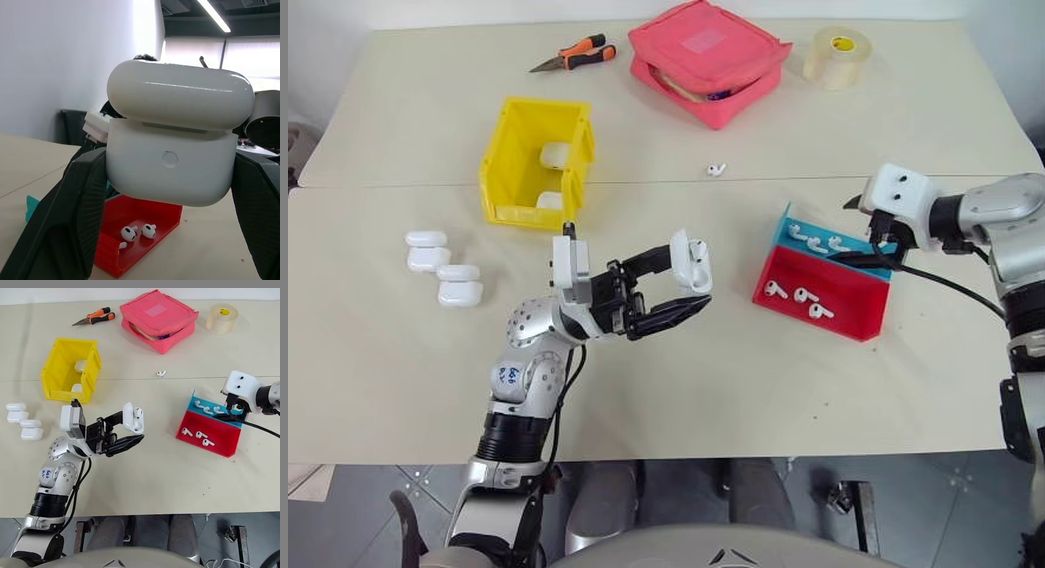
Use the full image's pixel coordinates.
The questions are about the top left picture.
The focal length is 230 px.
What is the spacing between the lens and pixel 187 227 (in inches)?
13.38

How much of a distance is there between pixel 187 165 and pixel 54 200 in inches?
1.84

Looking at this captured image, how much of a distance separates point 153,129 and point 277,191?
46mm

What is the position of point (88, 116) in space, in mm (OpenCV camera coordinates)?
(-67, -30, 304)

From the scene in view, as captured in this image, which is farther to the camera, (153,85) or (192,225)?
(192,225)

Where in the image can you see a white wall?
(42,64)

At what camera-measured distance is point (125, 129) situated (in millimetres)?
89

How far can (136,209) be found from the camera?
344mm

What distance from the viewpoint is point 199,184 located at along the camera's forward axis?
0.085 metres

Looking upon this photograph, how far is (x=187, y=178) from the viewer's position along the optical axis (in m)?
0.085

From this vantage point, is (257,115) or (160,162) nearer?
(160,162)

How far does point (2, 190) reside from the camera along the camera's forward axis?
1.239ft

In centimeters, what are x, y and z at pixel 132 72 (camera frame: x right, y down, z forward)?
(-0.3, -2.3, 7.9)

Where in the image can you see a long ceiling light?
[213,14]

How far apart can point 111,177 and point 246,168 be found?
0.051m

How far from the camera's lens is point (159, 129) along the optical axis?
3.44 inches

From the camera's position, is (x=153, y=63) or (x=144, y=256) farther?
(x=144, y=256)

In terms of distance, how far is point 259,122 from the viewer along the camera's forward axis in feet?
1.023
